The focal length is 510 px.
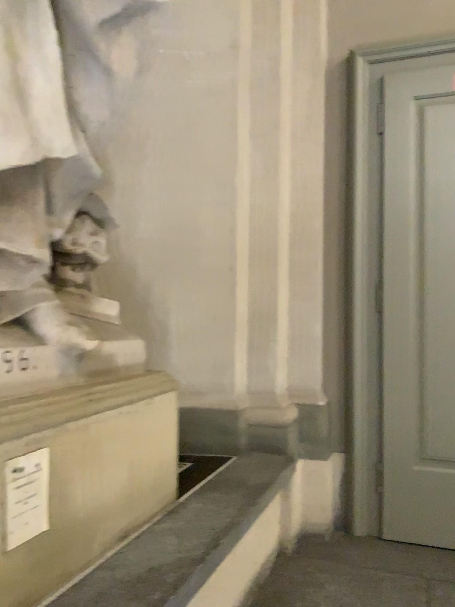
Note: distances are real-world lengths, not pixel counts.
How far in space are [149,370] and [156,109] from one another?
1.39m

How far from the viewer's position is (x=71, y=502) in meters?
1.38

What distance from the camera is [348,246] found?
2.94m

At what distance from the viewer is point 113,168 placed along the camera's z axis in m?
2.69

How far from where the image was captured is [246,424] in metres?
2.69

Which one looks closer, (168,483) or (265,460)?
(168,483)

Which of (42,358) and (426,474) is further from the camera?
(426,474)

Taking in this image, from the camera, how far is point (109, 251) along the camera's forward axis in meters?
2.65

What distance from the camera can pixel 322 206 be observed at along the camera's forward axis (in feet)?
10.00

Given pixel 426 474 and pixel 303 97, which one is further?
pixel 303 97

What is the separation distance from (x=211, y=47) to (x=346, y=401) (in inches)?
82.6

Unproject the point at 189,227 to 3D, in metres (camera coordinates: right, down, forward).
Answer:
(-0.21, -0.40, 2.72)

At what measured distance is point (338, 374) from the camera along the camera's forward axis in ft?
9.77

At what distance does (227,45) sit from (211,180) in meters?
0.75

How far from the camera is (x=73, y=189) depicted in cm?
150

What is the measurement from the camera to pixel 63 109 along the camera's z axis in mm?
1124

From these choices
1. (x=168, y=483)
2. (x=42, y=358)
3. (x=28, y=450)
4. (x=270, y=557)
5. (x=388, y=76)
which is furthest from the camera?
(x=388, y=76)

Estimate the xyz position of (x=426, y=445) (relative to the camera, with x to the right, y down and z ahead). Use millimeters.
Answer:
(1043, 758, 2676)

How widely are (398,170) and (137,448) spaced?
80.5 inches

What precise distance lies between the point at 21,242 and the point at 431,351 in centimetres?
217

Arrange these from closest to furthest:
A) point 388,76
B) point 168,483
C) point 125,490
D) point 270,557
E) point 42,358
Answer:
1. point 42,358
2. point 125,490
3. point 168,483
4. point 270,557
5. point 388,76

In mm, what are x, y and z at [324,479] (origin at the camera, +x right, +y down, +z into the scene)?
(553, 1018, 2922)

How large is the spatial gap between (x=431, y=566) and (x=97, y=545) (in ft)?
5.76
